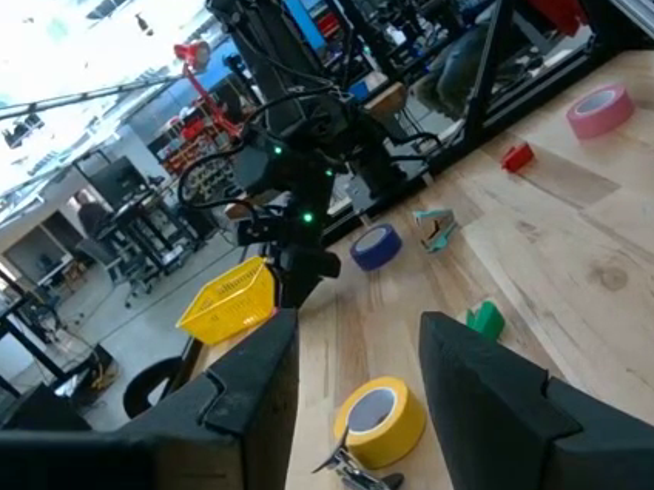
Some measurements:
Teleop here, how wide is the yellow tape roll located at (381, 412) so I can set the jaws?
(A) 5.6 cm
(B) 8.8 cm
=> (A)
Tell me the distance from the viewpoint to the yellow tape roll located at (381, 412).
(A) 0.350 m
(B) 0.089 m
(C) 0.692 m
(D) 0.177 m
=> (A)
